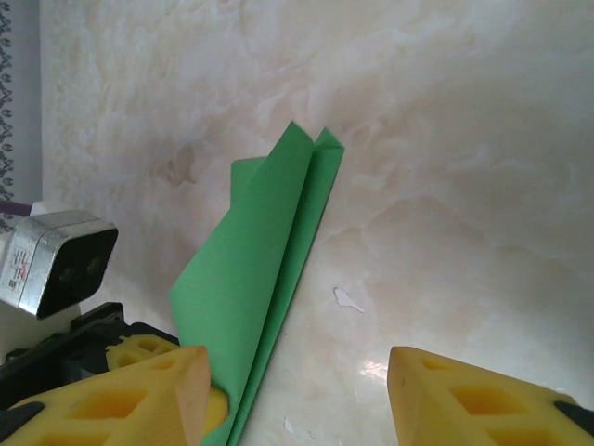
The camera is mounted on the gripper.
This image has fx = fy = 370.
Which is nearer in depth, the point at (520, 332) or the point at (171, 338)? point at (520, 332)
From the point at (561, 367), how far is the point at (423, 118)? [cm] 8.7
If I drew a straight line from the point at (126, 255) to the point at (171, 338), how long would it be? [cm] 16.3
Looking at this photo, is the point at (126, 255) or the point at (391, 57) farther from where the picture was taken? point at (126, 255)
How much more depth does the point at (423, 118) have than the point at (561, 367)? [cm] 2.7
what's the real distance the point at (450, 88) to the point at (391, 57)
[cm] 2.8
